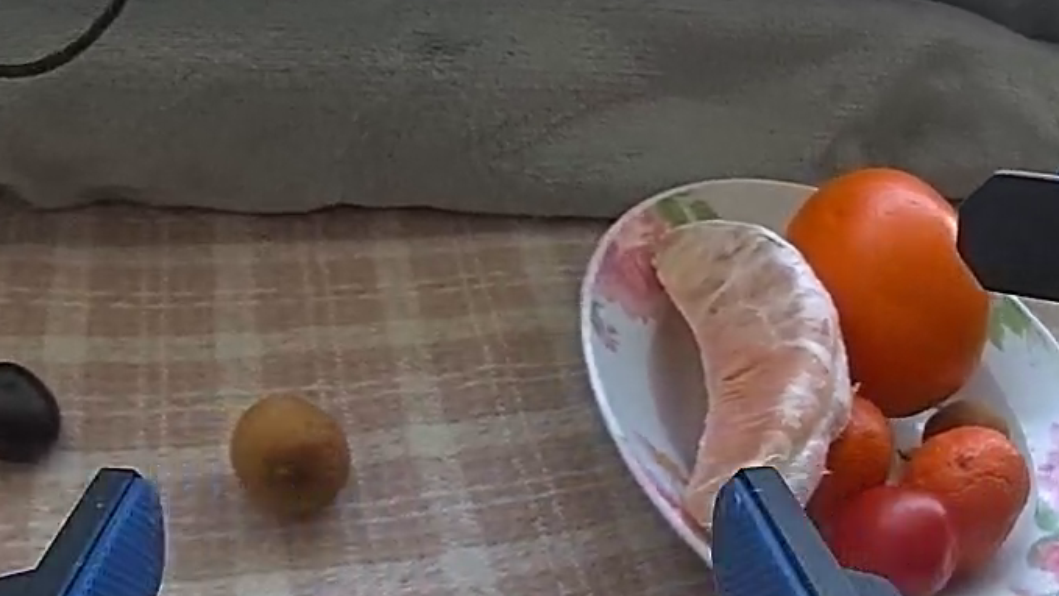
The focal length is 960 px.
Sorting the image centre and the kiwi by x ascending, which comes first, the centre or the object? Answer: the object
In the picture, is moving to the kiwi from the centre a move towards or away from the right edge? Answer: away from
